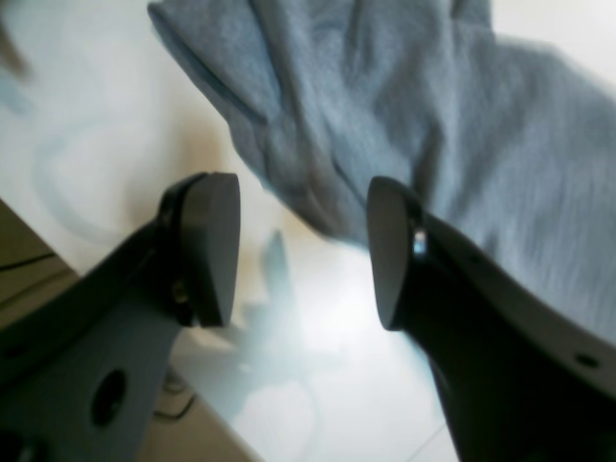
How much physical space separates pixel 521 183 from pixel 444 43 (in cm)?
10.3

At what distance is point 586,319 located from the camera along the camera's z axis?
0.777ft

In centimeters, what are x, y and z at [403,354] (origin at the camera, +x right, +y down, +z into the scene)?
(6.4, 8.2, 23.5)

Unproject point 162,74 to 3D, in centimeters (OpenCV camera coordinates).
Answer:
(-9.6, -10.3, 22.7)

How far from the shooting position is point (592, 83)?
0.24m

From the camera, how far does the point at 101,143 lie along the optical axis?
0.750ft

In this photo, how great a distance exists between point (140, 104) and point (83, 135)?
4.3cm

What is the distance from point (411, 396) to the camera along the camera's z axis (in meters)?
0.24

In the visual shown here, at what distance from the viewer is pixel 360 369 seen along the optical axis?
23.5 centimetres

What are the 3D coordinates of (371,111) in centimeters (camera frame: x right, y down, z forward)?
(4.1, -7.7, 22.9)

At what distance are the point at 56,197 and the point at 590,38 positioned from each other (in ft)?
1.22

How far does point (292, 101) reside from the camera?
227 mm

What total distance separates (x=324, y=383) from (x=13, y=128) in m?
0.27

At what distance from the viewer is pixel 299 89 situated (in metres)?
0.23

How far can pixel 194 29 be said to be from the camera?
224 millimetres

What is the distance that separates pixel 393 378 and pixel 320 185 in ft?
0.45

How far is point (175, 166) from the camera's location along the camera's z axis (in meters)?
0.23

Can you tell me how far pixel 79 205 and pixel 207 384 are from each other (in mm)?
147
